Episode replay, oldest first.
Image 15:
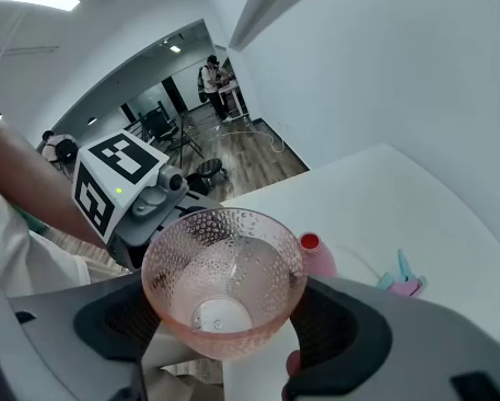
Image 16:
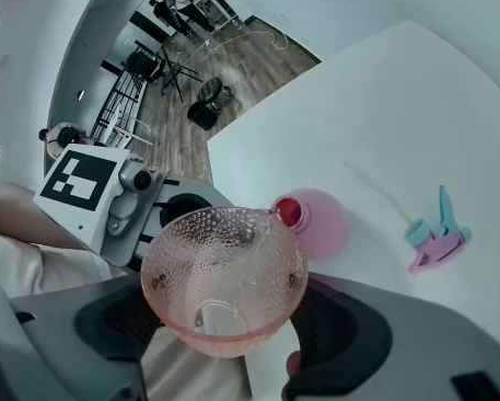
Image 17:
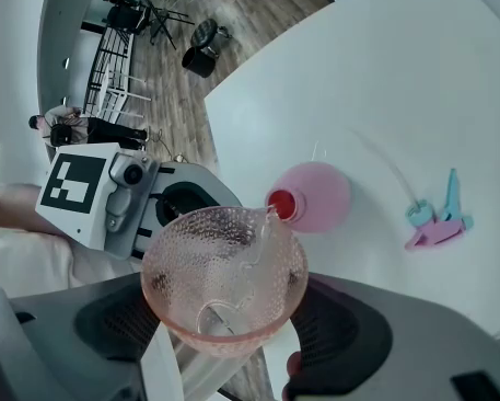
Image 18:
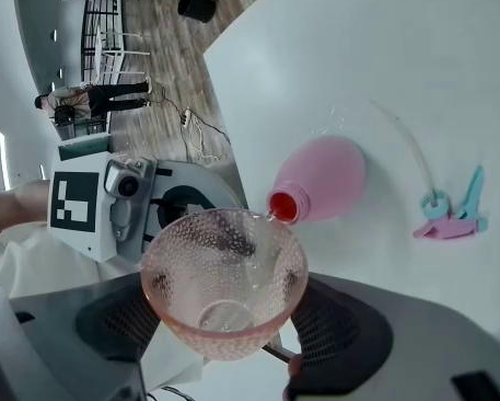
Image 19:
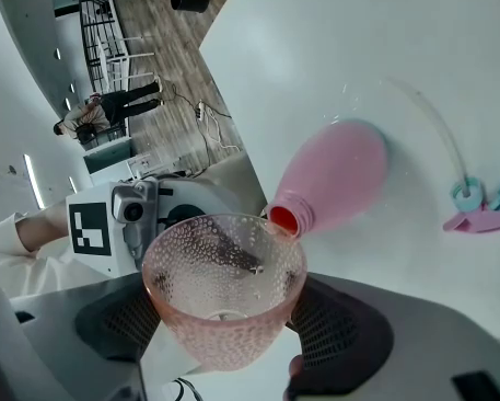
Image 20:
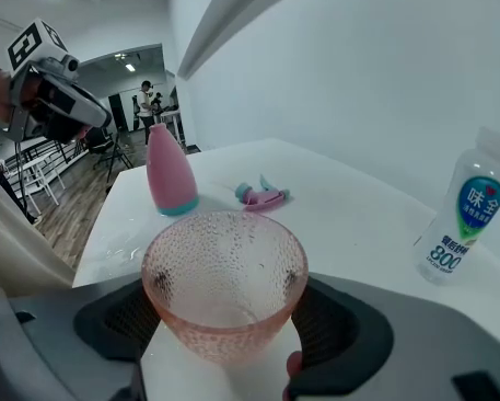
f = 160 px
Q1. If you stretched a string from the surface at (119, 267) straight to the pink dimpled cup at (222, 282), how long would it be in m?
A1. 0.18

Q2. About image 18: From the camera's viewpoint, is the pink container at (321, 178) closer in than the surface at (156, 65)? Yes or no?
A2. yes

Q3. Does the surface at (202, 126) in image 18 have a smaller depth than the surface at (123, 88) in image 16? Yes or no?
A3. yes

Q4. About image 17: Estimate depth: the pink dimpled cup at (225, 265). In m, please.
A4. 0.10

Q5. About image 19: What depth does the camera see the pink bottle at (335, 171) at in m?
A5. 0.11

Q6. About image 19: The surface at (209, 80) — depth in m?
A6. 1.28

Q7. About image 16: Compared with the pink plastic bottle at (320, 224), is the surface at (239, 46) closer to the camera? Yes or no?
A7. no

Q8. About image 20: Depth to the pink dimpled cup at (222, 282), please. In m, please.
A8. 0.11

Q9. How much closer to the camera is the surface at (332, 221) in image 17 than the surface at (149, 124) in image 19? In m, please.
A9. 2.36

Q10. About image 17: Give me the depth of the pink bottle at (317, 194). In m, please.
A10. 0.13

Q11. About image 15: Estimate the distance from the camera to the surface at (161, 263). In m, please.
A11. 0.08

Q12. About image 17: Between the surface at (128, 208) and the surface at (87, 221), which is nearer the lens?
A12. surface at (87, 221)

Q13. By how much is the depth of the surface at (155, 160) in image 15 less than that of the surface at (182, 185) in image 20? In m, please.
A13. 0.12

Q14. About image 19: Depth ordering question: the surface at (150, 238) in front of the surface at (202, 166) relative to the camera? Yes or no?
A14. yes

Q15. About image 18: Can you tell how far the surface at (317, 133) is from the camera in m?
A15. 0.22

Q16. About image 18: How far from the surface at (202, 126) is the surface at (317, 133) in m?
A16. 1.45

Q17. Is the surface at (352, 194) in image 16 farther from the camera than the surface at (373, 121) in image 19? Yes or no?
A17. yes

